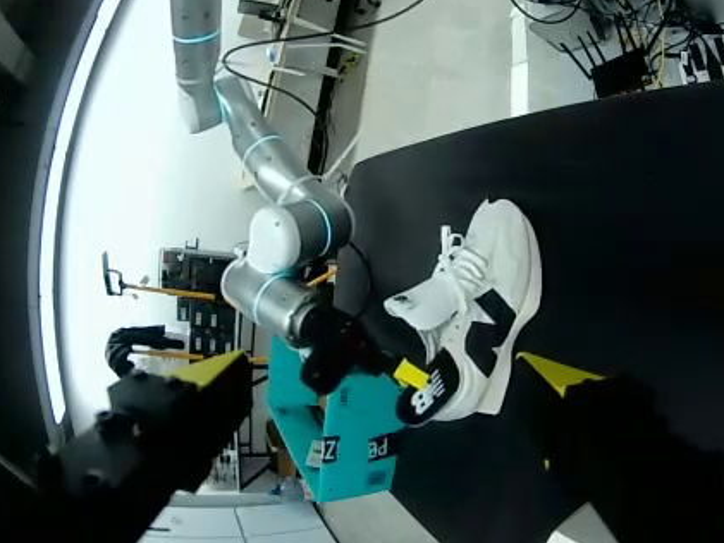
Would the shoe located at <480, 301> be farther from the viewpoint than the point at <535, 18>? no
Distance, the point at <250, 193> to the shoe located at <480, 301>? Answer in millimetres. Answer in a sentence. The shoe located at <480, 301> lies at a distance from the point at <250, 193> of about 3120 mm.
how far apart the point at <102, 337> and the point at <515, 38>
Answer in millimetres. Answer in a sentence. Measured point to point, the point at <102, 337> and the point at <515, 38> are 3845 mm apart.
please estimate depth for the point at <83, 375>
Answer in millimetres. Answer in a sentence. From the lens, the point at <83, 375> is about 2672 mm away.
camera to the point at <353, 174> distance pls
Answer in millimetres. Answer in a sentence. Judging by eye, the point at <353, 174> is 918 mm from the camera.
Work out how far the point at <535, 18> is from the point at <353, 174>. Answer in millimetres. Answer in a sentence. Going straight from the point at <535, 18> to the point at <353, 174> covers 774 mm.
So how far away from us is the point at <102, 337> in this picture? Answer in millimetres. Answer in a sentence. Judging by eye, the point at <102, 337> is 2724 mm from the camera.
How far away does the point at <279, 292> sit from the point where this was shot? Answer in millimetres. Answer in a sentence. The point at <279, 292> lies at roughly 536 mm from the camera.
